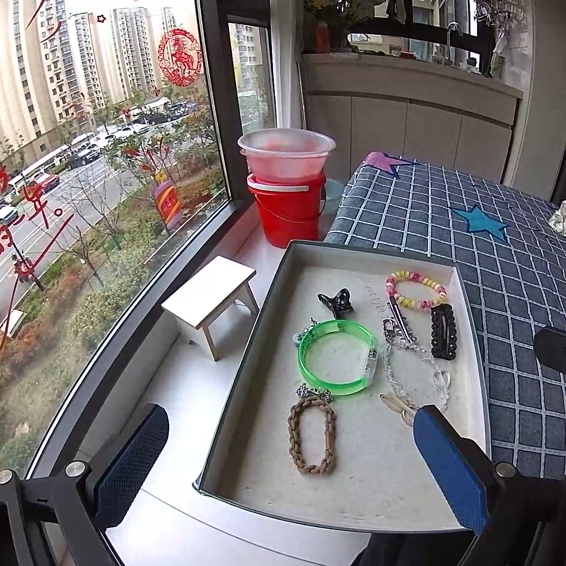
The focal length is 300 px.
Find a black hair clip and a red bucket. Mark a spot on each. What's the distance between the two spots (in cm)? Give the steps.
Black hair clip: pixel (442, 315), depth ~ 29.4 cm
Red bucket: pixel (290, 209), depth ~ 115.0 cm
Difference in the image plane ~ 48.2 cm
Depth difference = 115.0 - 29.4 = 85.6 cm
Straight-line distance = sqrt(difference in the image plane**2 + depth difference**2) = sqrt(48.2**2 + 85.6**2) = 98.2 cm
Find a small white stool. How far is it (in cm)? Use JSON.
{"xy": [221, 282], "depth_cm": 92.2}
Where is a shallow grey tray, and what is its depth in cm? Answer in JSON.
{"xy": [381, 485], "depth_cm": 19.6}
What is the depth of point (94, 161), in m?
0.583
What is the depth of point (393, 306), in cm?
30.1
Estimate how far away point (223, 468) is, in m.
0.205
